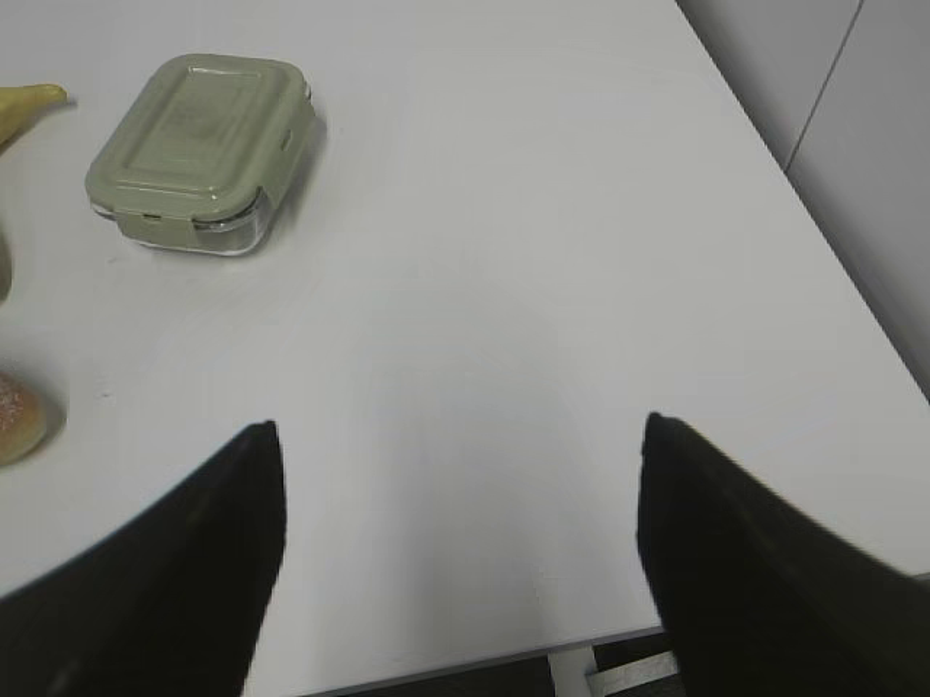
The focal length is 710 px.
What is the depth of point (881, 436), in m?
0.36
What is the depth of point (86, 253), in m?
0.44
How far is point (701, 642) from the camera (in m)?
0.10
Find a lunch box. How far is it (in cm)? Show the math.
Location: (204, 150)
Opposite edges: (129, 109), (289, 192)
Size in pixels = sqrt((289 - 129)^2 + (192 - 109)^2) = 180 px
Physical size: about 10.8 cm
Distance = focal length * physical size / size in pixels = 710 * 10.8 / 180 = 42.6 cm
